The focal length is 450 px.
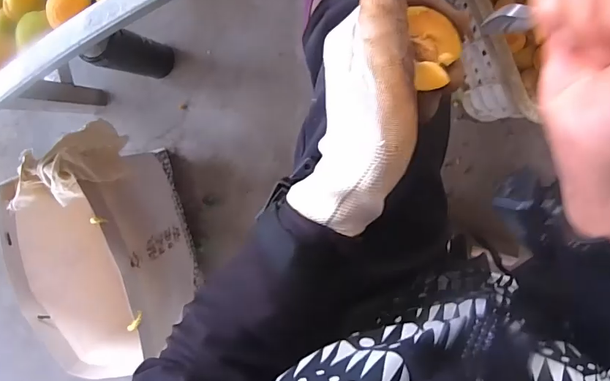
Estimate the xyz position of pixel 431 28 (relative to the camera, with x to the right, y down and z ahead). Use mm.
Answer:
(70, -92, 236)

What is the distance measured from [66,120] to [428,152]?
73.7 centimetres

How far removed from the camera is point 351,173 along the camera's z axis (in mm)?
245

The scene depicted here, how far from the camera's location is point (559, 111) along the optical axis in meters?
0.18

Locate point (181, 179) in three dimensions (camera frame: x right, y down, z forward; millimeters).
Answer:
(-226, -17, 803)

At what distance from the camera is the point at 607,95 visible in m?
0.15

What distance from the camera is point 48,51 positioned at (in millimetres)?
333

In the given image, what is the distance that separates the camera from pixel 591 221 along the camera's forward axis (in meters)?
0.20

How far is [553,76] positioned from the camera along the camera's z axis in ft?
0.57

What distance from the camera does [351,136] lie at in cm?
24.2

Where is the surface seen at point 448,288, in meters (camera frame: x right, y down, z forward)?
(0.118, 0.084, 0.360)

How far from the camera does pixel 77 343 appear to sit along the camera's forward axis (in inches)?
23.54

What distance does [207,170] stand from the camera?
0.78 meters
